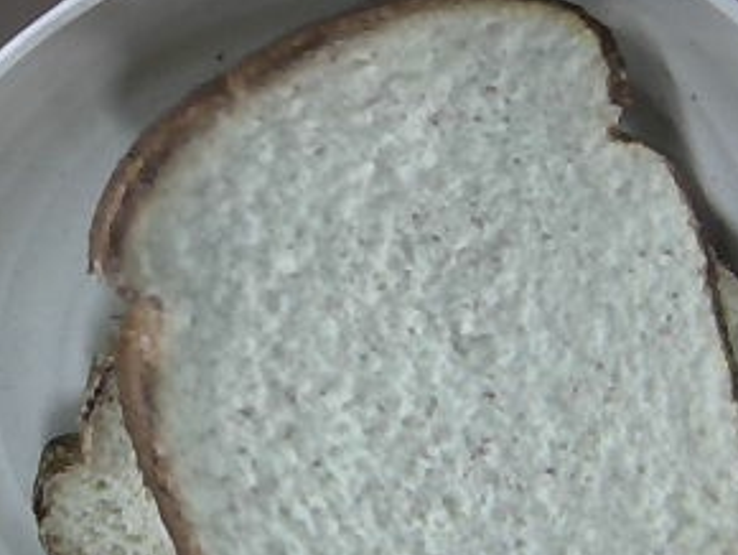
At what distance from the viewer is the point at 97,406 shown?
0.229m

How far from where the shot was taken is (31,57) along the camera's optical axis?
0.610 ft

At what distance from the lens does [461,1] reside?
0.190 meters

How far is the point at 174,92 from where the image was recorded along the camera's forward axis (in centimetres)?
21.2

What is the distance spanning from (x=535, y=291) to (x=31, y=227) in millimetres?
92

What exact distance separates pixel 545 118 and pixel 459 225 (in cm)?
2.3

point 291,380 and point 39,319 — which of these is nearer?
point 291,380

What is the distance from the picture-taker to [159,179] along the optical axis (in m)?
0.188

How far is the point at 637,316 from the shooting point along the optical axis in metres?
0.216

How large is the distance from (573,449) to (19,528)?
0.113 metres

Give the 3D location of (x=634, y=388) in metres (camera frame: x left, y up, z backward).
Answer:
(-0.047, -0.020, -0.220)

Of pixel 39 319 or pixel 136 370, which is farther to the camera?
pixel 39 319

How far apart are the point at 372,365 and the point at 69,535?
78mm

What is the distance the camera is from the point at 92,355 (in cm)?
23.4

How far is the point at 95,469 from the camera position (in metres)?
0.231

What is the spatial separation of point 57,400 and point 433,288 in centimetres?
8.4

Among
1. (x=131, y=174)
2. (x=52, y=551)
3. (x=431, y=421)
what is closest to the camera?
(x=131, y=174)

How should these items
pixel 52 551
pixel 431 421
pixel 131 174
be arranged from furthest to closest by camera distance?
pixel 52 551
pixel 431 421
pixel 131 174

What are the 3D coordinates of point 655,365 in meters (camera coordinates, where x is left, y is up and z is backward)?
(-0.051, -0.015, -0.220)

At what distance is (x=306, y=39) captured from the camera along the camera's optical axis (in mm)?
191

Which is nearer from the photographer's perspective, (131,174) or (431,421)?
(131,174)

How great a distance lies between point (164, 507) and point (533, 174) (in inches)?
3.38

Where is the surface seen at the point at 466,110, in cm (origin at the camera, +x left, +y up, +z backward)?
(-1.6, 2.8, -19.7)
